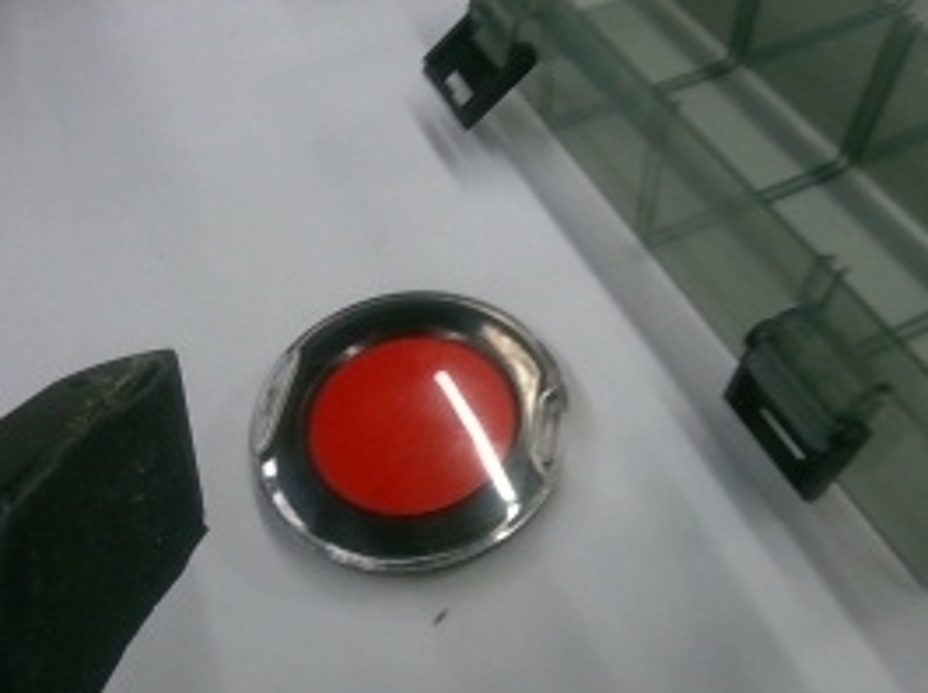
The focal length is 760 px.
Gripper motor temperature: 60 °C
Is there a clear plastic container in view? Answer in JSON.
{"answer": "yes"}
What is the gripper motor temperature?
The gripper motor temperature is 60 °C.
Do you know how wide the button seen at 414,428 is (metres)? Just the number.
0.059
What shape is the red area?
The red area is round.
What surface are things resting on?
They are resting on a plain white surface.
